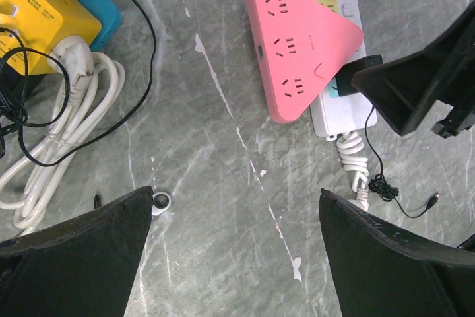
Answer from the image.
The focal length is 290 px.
Would sliding the yellow power block seen at (30, 22) rightward in the image start closing the horizontal gap to the pink strip seen at (301, 53)? -> Yes
Would moving the pink strip seen at (301, 53) rightward in the camera view bring it horizontally closer to the yellow power block seen at (30, 22)? -> No
